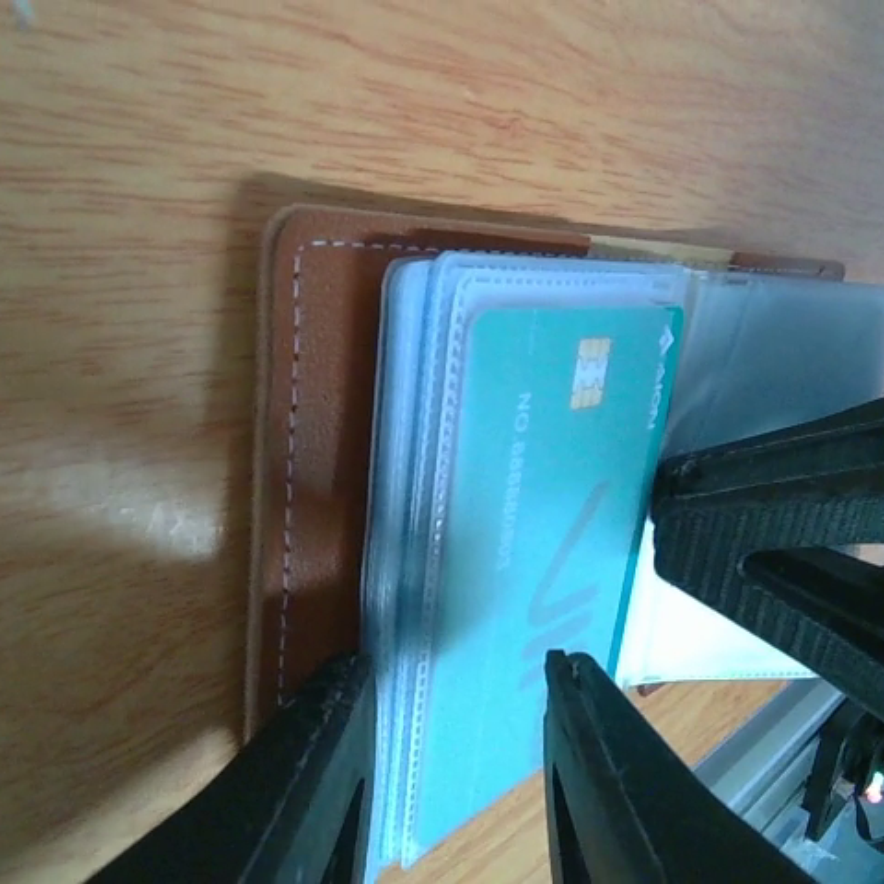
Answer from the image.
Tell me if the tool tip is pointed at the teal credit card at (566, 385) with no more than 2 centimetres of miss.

no

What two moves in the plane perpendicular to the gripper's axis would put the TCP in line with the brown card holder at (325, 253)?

left: 16 millimetres, up: 55 millimetres

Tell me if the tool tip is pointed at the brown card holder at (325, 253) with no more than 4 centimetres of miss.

no

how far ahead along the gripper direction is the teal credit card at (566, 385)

roughly 27 millimetres

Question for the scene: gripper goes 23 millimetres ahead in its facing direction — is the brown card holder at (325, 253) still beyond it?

no

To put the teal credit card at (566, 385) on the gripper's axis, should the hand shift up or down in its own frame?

up

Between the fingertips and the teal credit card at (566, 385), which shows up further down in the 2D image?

the fingertips

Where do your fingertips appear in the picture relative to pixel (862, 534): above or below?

below

